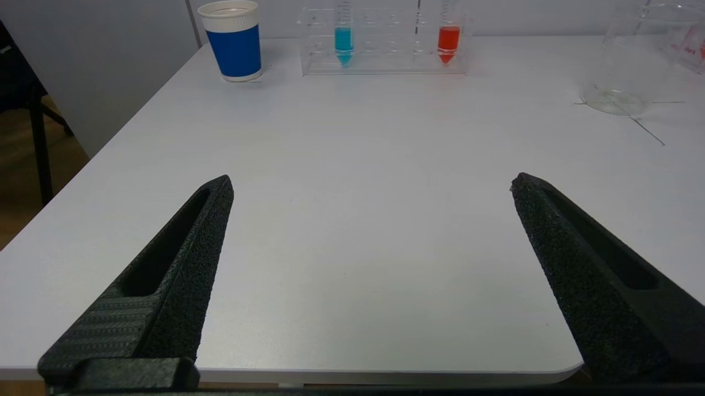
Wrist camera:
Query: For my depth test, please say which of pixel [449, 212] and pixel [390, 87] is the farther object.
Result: pixel [390, 87]
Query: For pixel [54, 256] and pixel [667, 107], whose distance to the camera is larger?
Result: pixel [667, 107]
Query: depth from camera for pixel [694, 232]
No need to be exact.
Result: ~0.28 m
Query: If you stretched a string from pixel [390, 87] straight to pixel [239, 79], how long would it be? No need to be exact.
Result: ~0.21 m
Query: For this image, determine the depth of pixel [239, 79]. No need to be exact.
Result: ~0.50 m
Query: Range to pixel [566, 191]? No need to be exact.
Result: ~0.32 m
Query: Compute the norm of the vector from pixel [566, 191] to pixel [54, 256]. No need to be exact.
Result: ~0.43 m
